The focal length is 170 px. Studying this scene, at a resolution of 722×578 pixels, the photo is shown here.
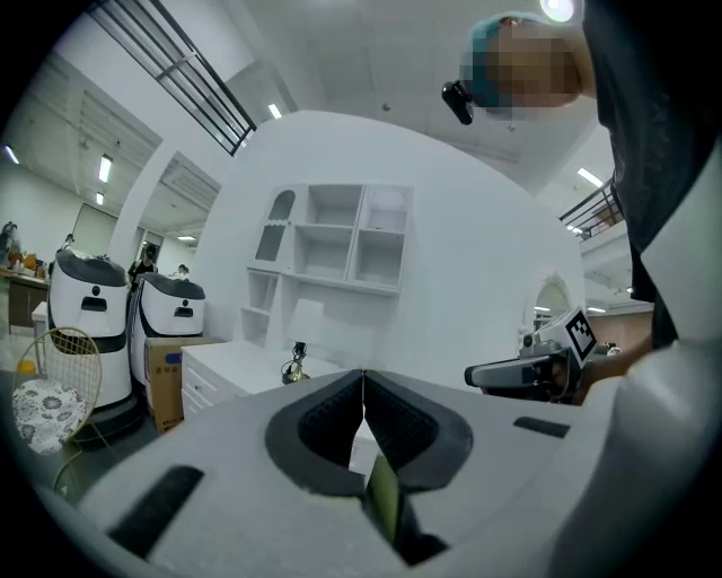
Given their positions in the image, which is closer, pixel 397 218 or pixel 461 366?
pixel 461 366

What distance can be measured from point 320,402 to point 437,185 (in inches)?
59.95

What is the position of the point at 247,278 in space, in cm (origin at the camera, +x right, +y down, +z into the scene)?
(-74.8, -6.2, 100.1)

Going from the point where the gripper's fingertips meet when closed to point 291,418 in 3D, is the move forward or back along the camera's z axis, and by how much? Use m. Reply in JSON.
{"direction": "back", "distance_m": 0.058}

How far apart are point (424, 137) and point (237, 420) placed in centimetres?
208.0

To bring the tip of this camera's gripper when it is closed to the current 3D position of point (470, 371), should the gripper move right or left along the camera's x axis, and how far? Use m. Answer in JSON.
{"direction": "right", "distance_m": 0.129}

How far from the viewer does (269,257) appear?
3.224 feet

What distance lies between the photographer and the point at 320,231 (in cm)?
104.3

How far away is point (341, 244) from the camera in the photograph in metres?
1.185

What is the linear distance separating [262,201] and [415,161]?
1492mm

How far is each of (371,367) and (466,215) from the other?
1.258 metres

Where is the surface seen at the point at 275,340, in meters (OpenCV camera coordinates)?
(-0.530, 0.327, 0.968)

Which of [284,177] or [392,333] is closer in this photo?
[392,333]

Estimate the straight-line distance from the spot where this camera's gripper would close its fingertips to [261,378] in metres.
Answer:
0.747

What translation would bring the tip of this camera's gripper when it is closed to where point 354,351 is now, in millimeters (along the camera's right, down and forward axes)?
(-50, 355, 936)

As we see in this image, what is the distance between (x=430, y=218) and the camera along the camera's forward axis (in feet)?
3.690

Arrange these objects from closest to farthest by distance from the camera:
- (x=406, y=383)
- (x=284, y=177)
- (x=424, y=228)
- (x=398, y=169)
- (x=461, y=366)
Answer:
(x=406, y=383)
(x=461, y=366)
(x=424, y=228)
(x=398, y=169)
(x=284, y=177)

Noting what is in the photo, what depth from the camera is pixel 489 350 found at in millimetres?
906

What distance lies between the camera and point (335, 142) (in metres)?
1.445

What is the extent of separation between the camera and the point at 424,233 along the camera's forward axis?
1.114 meters

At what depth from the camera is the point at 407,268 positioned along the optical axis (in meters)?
1.090

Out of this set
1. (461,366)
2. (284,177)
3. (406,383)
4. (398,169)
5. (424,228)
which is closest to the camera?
(406,383)

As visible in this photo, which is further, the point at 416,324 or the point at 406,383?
the point at 416,324

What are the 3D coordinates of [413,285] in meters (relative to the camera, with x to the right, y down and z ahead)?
(0.333, -0.017, 1.064)

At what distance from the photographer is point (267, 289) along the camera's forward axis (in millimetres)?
1208

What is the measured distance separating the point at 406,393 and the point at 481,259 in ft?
4.125

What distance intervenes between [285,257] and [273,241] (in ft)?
0.534
